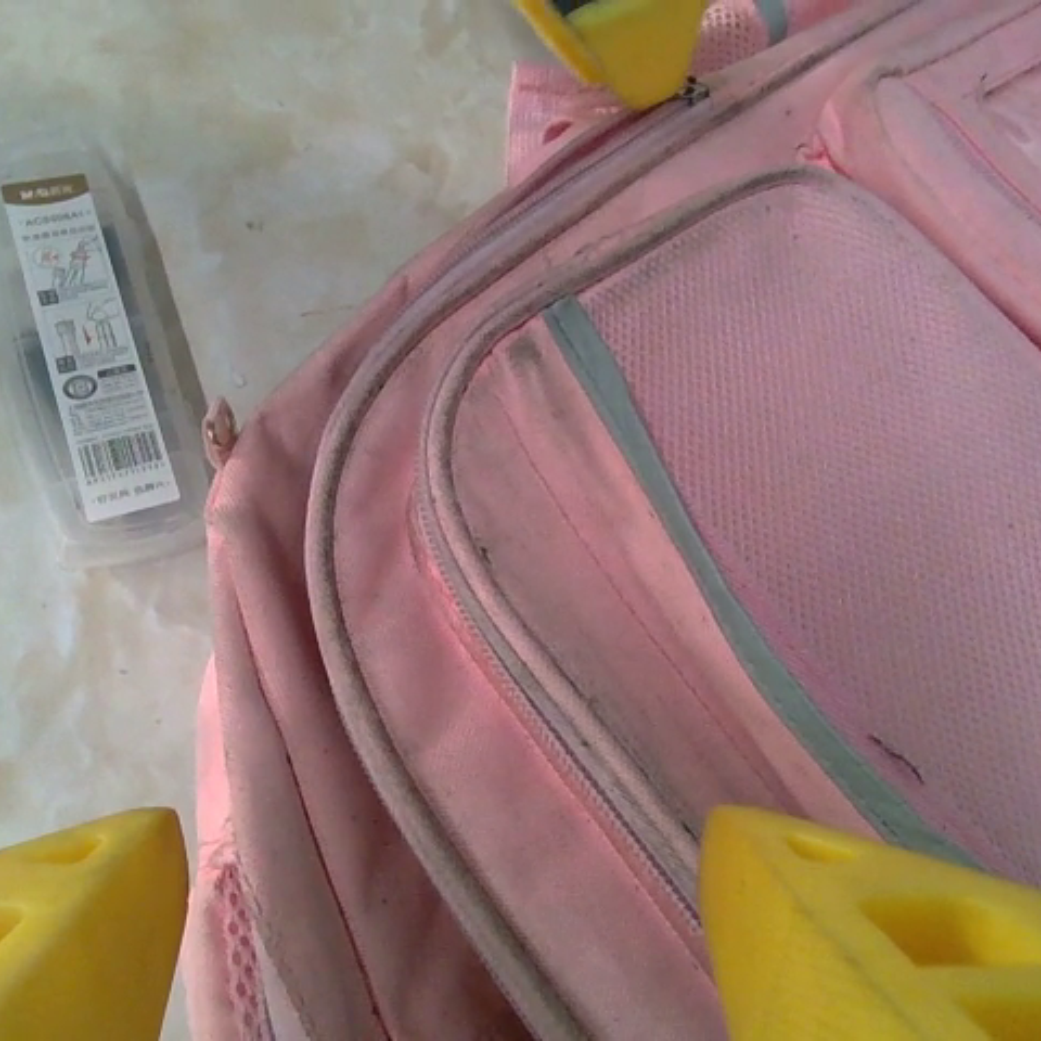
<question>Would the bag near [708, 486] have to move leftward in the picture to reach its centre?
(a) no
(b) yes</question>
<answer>b</answer>
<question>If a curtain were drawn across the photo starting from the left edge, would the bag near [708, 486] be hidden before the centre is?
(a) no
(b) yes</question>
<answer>a</answer>
